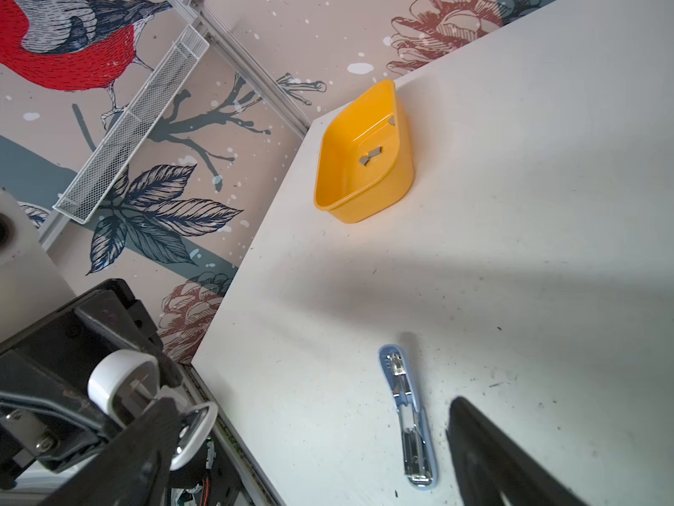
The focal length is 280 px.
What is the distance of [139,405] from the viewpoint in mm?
118

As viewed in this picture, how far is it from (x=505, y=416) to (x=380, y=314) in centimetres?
15.6

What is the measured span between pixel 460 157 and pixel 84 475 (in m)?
0.441

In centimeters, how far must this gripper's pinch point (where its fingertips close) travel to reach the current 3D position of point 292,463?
32.4

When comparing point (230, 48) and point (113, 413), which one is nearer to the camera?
point (113, 413)

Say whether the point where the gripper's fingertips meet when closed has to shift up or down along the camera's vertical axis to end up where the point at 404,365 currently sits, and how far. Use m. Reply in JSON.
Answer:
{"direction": "down", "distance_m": 0.053}

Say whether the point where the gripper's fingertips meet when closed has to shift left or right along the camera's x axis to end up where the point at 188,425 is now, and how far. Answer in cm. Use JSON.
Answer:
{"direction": "left", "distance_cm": 5.5}

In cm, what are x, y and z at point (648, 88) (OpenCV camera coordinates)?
(29.1, -14.6, 29.3)

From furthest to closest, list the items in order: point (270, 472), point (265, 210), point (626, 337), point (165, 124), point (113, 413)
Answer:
point (265, 210)
point (165, 124)
point (270, 472)
point (626, 337)
point (113, 413)

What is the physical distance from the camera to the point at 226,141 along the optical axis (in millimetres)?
749

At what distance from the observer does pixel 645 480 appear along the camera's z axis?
191mm

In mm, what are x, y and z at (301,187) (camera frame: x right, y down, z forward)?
(-88, -148, 683)

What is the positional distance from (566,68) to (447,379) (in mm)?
366

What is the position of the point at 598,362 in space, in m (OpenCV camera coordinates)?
(0.189, 0.074, 0.227)

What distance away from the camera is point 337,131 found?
0.581 m

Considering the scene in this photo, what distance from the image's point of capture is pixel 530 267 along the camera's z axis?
284 millimetres

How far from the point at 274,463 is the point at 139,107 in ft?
2.245

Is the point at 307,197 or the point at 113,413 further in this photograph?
the point at 307,197

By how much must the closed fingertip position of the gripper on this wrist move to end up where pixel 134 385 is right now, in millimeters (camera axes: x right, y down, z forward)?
(-79, 5, 22)

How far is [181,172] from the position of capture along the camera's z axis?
67.8 centimetres

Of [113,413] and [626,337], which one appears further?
[626,337]

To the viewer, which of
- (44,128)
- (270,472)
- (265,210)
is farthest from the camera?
(265,210)

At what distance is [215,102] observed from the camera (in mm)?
723

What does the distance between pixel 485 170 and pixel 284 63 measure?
23.98 inches

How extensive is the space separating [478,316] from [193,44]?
0.750 m

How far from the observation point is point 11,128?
478 millimetres

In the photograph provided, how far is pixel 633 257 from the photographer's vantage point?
24.2cm
